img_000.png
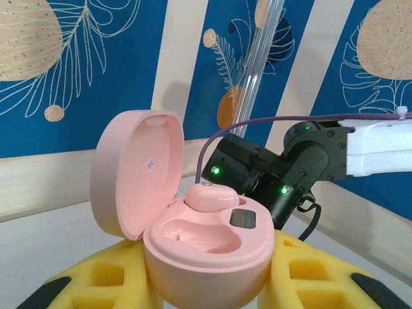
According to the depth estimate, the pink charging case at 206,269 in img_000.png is 2.4 inches from the camera.
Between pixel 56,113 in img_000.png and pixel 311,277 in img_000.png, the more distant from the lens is pixel 56,113 in img_000.png.
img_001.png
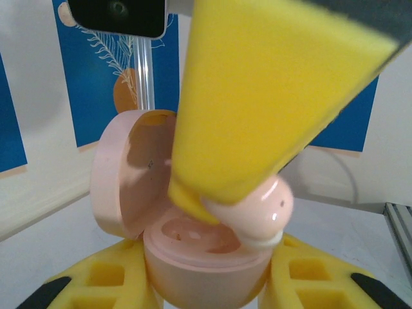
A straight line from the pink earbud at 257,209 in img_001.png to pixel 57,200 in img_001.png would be 26.9 inches long.
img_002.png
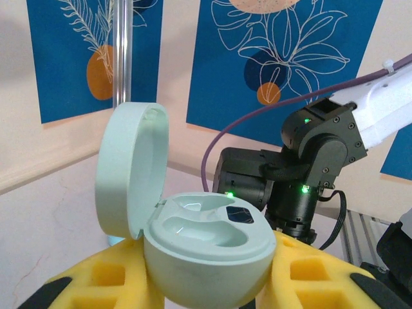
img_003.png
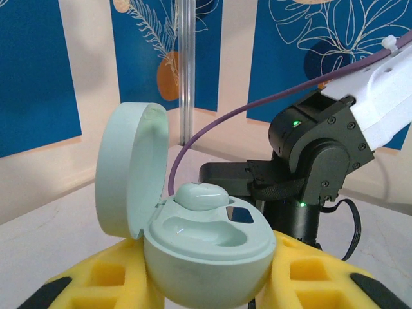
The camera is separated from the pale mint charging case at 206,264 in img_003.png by 2.3 inches.
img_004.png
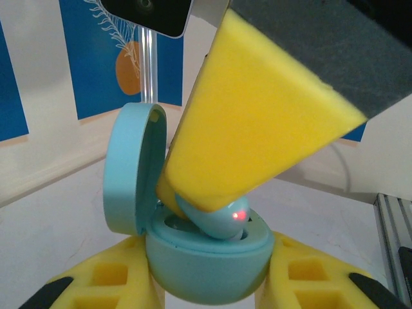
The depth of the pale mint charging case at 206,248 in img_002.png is 2.4 inches.
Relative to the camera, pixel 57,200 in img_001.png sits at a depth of 24.1 inches.
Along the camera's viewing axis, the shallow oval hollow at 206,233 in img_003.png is 3.0 inches out.
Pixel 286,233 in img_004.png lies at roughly 19.5 inches from the camera.
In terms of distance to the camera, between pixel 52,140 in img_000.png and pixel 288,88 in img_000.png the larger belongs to pixel 288,88 in img_000.png.
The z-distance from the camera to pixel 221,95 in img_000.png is 33.1 inches.
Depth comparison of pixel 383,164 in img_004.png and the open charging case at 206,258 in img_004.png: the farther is pixel 383,164 in img_004.png.
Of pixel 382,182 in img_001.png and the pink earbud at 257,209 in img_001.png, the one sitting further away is pixel 382,182 in img_001.png.
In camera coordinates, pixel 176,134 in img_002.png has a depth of 32.0 inches.
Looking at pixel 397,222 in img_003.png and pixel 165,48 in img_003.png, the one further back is pixel 165,48 in img_003.png.
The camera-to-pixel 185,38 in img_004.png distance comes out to 29.6 inches.
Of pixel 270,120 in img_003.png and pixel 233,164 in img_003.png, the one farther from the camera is pixel 270,120 in img_003.png.
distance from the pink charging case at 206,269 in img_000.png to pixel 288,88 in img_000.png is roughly 33.6 inches
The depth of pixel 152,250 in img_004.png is 2.6 inches.
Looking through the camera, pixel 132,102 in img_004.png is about 32.6 inches away.
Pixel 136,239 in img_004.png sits 3.2 inches from the camera.
